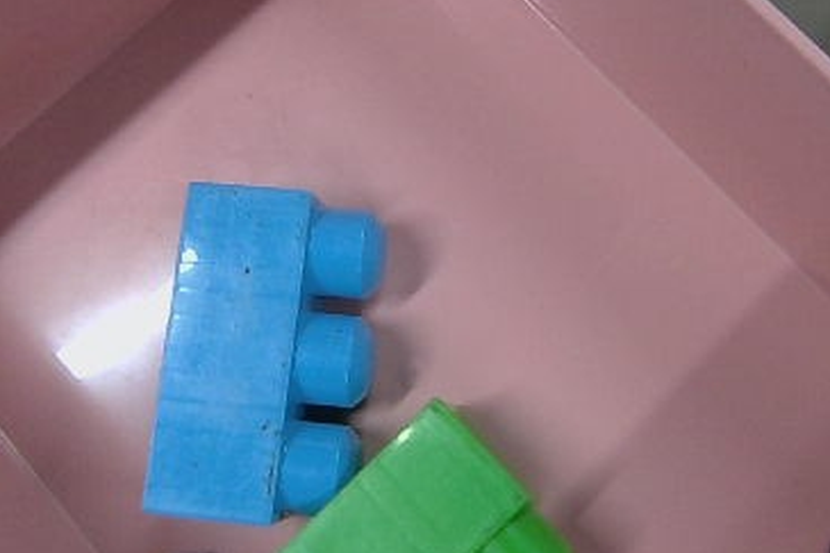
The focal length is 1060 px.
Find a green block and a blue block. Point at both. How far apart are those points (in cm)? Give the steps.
Green block: pixel (430, 513), depth ≈ 29.1 cm
Blue block: pixel (255, 353), depth ≈ 30.3 cm
Difference across the image ≈ 6.6 cm
Depth difference = 30.3 − 29.1 = 1.2 cm
Total distance = √(difference across the image² + depth difference²) = √(6.6² + 1.2²) = 6.7 cm
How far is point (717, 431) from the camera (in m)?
0.322
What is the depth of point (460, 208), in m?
0.341
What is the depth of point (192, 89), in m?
0.355
